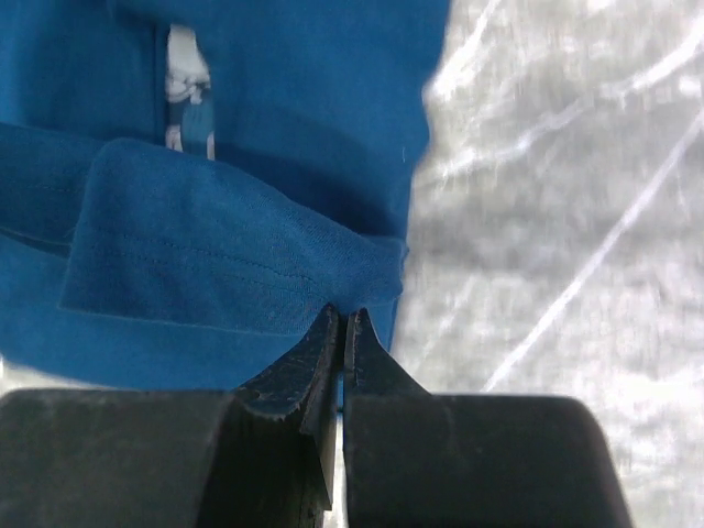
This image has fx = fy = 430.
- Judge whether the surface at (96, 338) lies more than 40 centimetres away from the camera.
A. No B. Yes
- A.
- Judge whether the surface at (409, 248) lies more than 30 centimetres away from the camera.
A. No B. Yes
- A.
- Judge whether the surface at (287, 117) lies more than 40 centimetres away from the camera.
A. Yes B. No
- B.
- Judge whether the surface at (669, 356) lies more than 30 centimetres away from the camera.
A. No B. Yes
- A.
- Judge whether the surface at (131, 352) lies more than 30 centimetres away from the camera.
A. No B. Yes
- A.
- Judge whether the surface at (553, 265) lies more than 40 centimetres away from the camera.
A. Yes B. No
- B.
